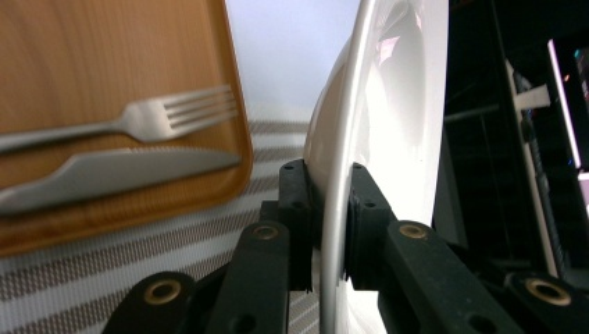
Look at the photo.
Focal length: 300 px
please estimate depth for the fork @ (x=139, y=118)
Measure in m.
About 0.168 m
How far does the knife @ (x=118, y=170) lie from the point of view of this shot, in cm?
About 15.4 cm
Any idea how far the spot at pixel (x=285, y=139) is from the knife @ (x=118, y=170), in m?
About 0.137 m
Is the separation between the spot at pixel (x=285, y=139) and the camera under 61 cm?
Yes
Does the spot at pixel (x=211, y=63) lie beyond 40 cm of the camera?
No
